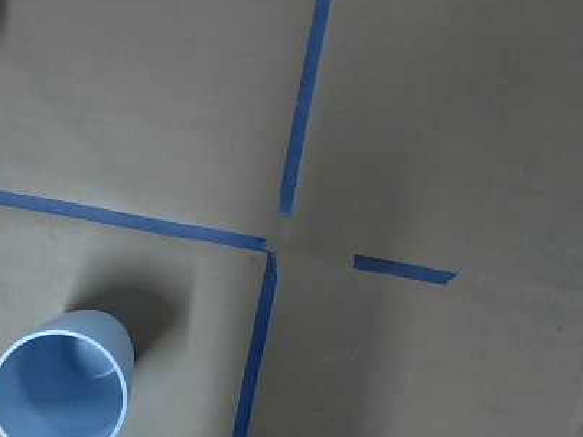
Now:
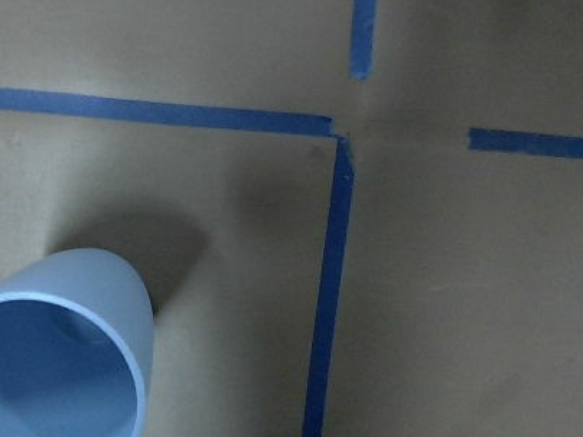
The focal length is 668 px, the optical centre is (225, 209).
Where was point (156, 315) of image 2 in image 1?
[136, 360]
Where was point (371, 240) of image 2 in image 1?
[285, 322]
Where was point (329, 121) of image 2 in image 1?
[263, 241]
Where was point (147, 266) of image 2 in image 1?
[133, 326]
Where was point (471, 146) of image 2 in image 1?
[354, 266]
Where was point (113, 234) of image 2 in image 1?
[112, 302]
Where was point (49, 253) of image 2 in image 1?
[68, 311]
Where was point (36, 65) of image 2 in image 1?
[75, 187]
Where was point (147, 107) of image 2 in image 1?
[145, 220]
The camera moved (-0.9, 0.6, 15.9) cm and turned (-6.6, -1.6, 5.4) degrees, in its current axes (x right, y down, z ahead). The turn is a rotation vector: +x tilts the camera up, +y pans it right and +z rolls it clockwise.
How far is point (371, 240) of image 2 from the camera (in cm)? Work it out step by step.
In image 1: (285, 322)
Lens distortion: small
Corrected for the turn = (285, 322) rotated by (6.6, 1.6, -5.4) degrees = (310, 237)
Disparity in x = 310 - 371 = -61 px
Pixels from centre = 310 - 225 = 85 px
Depth = (focal length × move right - pixels from centre × move ahead) / disparity = (668 × (-0.9) - 85 × 15.9) / (-61) = (-601.2 - 1351.5) / (-61) = -1952.7 / (-61) = 32.0 cm
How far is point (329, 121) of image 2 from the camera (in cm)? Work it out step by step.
In image 1: (263, 241)
Lens distortion: small
Corrected for the turn = (263, 241) rotated by (6.6, 1.6, -5.4) degrees = (281, 159)
Disparity in x = 281 - 329 = -48 px
Pixels from centre = 281 - 225 = 56 px
Depth = (focal length × move right - pixels from centre × move ahead) / disparity = (668 × (-0.9) - 56 × 15.9) / (-48) = (-601.2 - 890.4) / (-48) = -1491.6 / (-48) = 31.1 cm
